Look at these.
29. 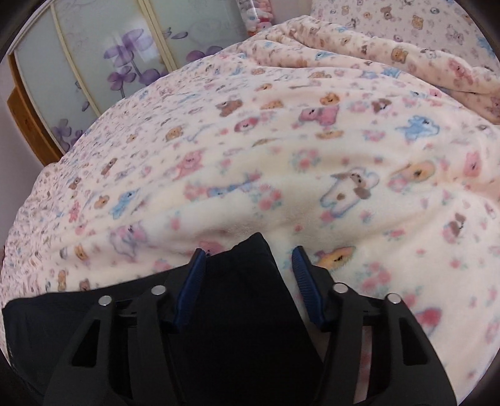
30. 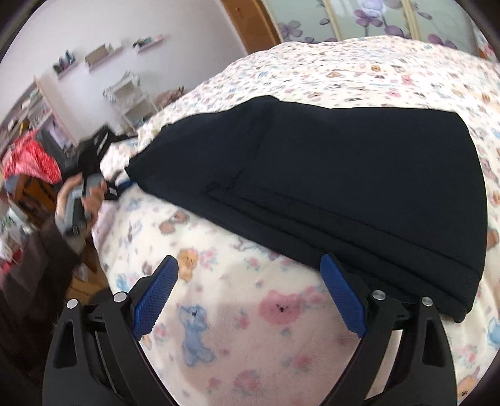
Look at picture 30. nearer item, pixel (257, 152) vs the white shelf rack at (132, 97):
Pixel (257, 152)
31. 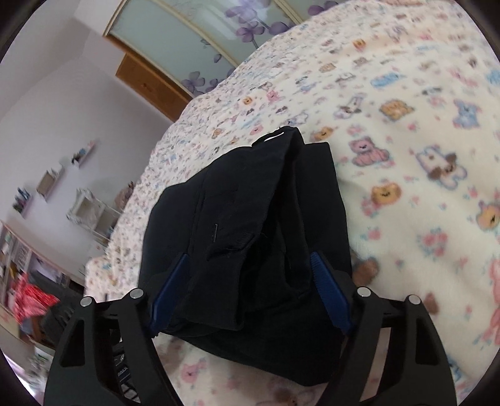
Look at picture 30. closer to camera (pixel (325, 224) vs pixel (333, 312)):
Pixel (333, 312)
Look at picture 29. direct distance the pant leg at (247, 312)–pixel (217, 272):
3.1 centimeters
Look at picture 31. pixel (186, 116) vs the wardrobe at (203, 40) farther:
The wardrobe at (203, 40)
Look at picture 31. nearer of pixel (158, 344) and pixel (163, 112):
Pixel (158, 344)
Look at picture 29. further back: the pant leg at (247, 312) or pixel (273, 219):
Pixel (273, 219)
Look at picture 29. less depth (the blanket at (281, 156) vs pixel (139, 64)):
The blanket at (281, 156)
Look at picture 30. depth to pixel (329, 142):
17.3 centimeters
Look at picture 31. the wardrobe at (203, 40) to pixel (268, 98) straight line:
202.3 centimeters
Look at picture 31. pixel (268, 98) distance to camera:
34.8 centimeters
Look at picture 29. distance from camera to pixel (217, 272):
11.0 centimeters
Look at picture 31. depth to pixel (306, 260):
11.7 centimeters
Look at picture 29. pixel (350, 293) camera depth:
6.6 centimeters
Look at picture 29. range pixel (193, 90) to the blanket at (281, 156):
38.9 centimeters
